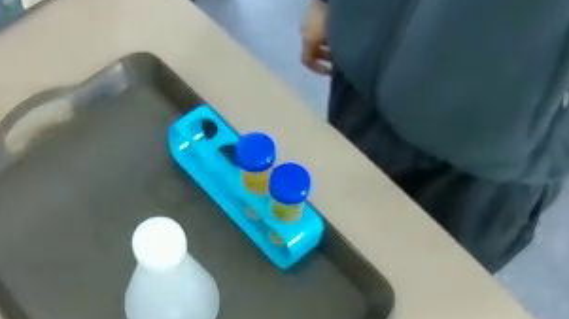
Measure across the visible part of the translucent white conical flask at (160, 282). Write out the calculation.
Real size ≈ 7.2 cm
Opposite edges: (129, 282), (214, 282)
Size in the image = 214 − 129 = 85 px
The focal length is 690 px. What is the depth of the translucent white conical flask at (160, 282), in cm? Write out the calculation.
Distance from the camera = focal length × real size / size in the image = 690 × 7.2 / 85 = 58.4 cm
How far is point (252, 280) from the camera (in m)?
0.632
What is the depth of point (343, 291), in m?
0.630
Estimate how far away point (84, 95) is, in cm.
70.4
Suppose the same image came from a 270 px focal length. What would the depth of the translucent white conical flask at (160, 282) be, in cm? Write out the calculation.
Distance from the camera = focal length × real size / size in the image = 270 × 7.2 / 85 = 22.9 cm
